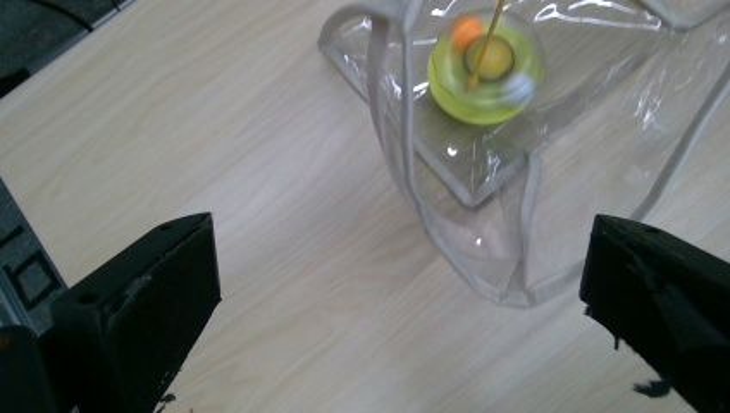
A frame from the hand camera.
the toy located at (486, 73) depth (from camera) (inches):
10.9
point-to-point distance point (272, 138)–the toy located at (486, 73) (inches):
7.4
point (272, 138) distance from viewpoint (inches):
13.4
